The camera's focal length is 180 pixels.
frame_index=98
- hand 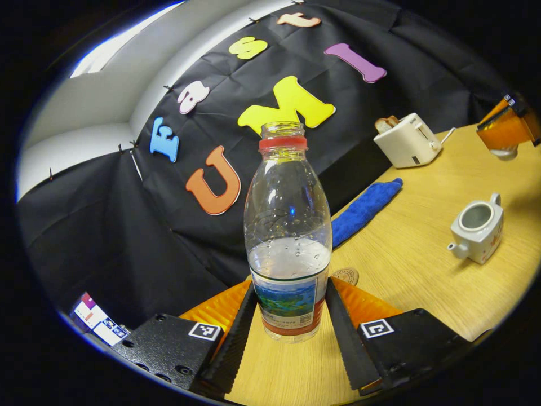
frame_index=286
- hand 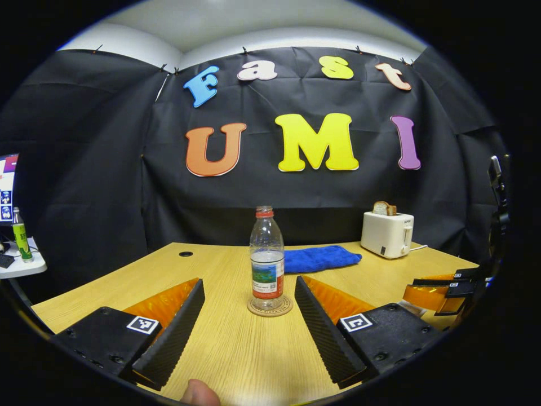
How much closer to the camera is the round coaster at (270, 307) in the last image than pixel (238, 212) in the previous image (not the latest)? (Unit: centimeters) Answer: 45.8 cm.
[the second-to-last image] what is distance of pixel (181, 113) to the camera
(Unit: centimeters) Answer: 76.9 cm.
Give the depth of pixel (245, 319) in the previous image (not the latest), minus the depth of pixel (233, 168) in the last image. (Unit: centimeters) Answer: -58.1 cm.
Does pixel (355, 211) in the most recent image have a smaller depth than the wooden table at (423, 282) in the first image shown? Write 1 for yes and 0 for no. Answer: 0
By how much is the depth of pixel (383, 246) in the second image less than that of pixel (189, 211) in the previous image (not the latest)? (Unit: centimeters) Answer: 31.5 cm.
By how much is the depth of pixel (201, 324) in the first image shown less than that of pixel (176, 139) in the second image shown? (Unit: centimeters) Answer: 62.7 cm.
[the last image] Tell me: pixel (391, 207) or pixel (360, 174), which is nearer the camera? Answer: Pixel (391, 207).
